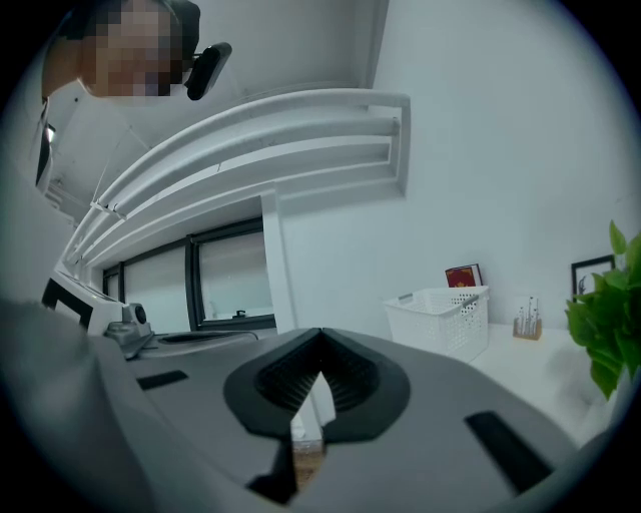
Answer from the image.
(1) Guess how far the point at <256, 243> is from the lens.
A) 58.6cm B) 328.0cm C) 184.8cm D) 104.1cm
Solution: D) 104.1cm
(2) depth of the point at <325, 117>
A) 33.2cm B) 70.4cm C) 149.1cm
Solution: B) 70.4cm
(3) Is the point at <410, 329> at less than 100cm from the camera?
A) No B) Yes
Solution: B) Yes
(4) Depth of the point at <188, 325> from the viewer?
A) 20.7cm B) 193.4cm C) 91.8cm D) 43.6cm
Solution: C) 91.8cm
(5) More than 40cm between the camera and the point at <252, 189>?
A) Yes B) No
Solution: A) Yes
